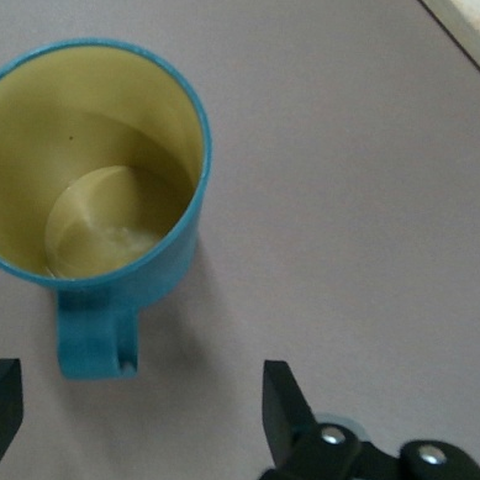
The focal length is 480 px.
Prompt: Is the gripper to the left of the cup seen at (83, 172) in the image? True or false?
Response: False.

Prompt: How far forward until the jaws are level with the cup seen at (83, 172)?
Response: It's 81 millimetres.

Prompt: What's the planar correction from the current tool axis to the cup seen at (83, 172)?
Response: The gripper should go 34 millimetres to the left and 76 millimetres up.

